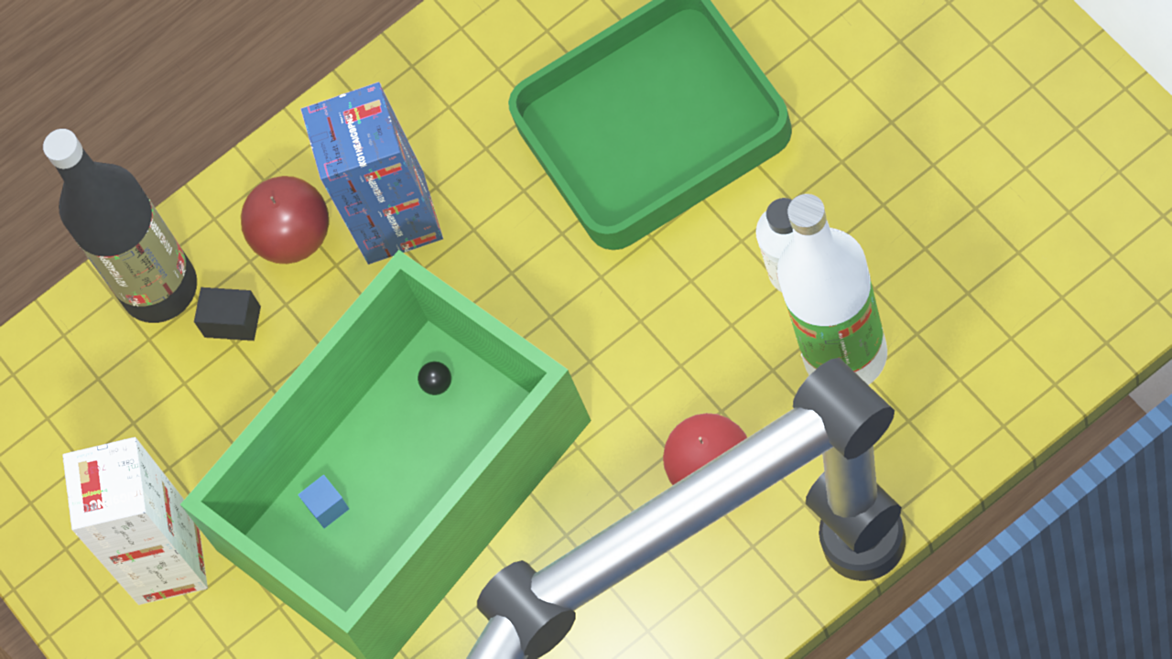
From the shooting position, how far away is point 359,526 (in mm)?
3181

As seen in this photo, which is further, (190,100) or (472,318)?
(190,100)

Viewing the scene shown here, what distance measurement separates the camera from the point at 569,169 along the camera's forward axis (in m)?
3.289

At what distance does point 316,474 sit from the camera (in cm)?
320.9

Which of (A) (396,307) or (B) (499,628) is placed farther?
(A) (396,307)

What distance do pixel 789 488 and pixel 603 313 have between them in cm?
24.7

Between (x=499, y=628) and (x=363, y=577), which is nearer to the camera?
(x=499, y=628)

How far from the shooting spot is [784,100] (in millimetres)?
3282

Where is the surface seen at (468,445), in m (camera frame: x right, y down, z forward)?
(-0.107, 0.105, 3.194)

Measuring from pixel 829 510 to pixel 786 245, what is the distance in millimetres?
228

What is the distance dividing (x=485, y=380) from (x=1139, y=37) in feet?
2.193

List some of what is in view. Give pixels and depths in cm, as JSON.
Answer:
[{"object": "block", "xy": [227, 314], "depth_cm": 325.0}, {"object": "bottle", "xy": [121, 232], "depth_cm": 313.7}]

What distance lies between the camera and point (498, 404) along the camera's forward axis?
3206 mm

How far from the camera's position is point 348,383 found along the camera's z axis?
10.474 feet

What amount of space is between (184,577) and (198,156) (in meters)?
1.353

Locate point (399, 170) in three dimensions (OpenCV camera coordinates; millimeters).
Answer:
(-166, -142, 3148)

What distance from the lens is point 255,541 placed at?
10.476 feet

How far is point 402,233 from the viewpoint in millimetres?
3254
